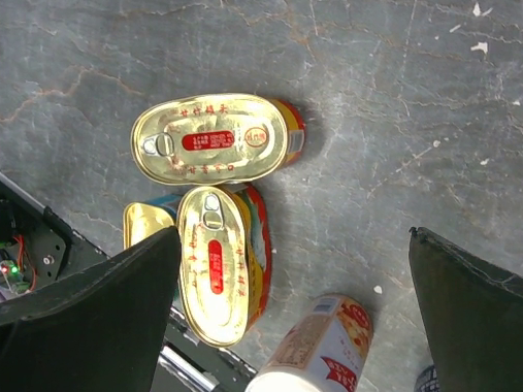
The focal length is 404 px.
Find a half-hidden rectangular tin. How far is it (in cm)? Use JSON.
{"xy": [147, 223], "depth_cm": 35.3}
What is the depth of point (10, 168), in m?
0.474
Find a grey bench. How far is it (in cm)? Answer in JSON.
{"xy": [484, 101], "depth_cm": 28.7}
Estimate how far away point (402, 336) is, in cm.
34.3
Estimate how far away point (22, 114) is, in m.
0.451
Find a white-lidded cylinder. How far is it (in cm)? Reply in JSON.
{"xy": [303, 374], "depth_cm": 24.8}
